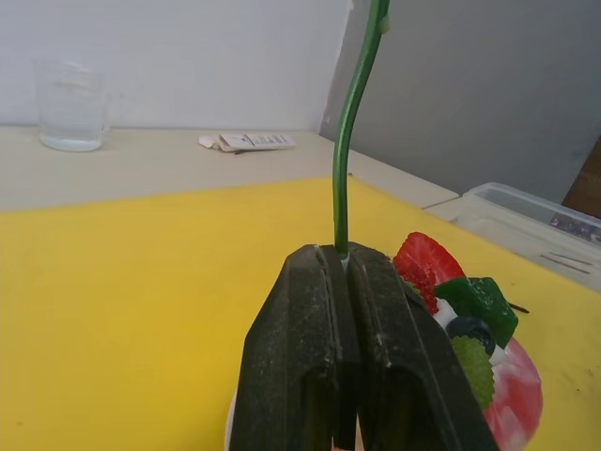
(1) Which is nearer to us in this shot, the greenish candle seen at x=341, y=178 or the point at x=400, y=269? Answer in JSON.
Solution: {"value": "greenish candle seen at x=341, y=178"}
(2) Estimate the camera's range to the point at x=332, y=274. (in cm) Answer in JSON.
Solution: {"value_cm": 7.3}
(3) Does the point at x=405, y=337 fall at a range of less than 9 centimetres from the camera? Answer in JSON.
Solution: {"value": true}
